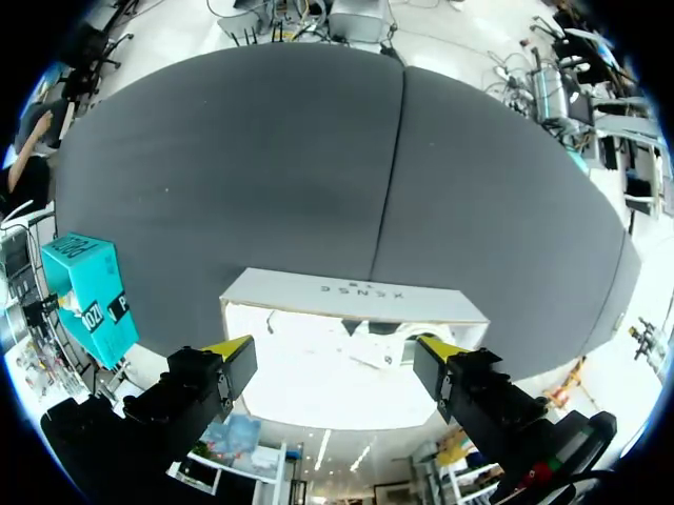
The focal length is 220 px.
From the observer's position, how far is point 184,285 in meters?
0.35

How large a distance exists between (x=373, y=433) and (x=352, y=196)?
2421 millimetres

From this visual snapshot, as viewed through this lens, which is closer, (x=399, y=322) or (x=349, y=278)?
(x=399, y=322)

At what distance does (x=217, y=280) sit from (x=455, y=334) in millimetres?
394

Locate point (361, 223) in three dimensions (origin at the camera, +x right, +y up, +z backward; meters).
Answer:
(0.035, 0.050, -0.321)

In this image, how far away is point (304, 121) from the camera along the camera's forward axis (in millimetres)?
273

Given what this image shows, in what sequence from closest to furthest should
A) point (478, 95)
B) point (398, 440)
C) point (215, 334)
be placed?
point (478, 95) < point (215, 334) < point (398, 440)

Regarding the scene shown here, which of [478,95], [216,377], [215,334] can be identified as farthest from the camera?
[215,334]

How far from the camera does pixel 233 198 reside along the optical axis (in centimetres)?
30.7

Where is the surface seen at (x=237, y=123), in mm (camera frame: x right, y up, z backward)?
(-153, 206, -270)

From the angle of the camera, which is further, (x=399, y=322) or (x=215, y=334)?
(x=215, y=334)

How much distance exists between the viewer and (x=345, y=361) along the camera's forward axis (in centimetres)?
28.4

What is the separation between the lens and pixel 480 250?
0.33m

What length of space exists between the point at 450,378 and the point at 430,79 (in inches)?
15.29

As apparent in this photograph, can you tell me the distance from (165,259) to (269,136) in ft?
0.99

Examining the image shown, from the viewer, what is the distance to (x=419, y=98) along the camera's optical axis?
258 mm

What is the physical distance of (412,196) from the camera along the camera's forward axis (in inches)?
12.12

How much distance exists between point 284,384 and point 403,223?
0.31m

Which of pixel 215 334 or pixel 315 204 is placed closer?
pixel 315 204

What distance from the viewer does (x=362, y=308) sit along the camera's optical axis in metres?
0.28

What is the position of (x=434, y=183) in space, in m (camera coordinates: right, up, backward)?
(0.146, 0.113, -0.300)

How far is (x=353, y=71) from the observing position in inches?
9.66

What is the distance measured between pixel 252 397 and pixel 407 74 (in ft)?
1.97
